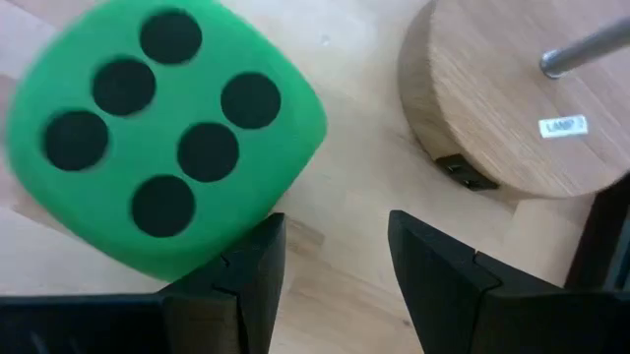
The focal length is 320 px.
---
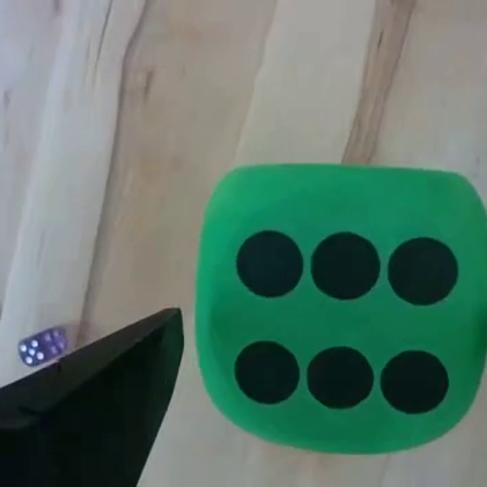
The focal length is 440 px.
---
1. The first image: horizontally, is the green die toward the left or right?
Left.
